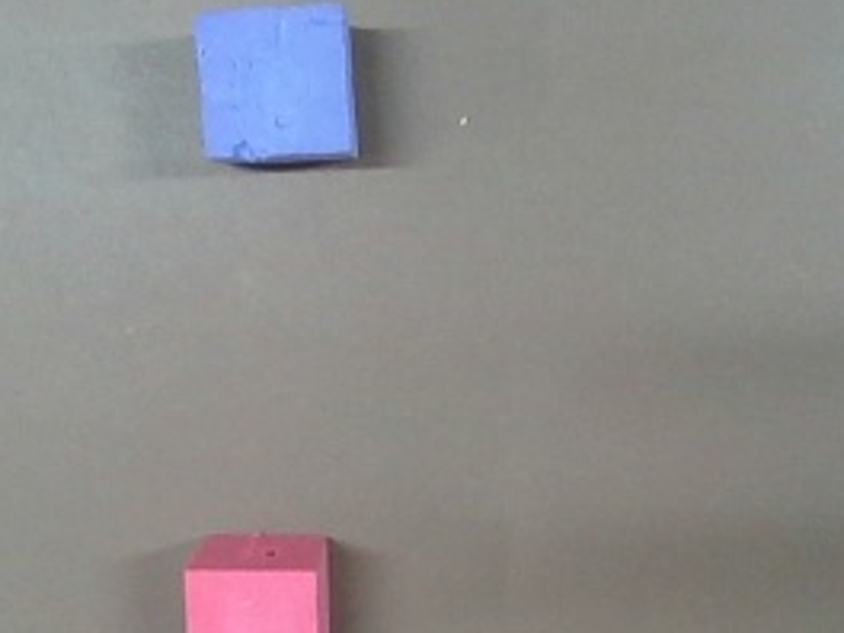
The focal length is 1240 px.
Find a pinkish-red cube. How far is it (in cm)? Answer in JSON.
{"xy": [257, 615], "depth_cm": 56.0}
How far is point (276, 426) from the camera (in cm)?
59.9
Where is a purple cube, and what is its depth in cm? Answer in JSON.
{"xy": [270, 84], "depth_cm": 50.8}
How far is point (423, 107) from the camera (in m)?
0.57
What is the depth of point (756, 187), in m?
0.57
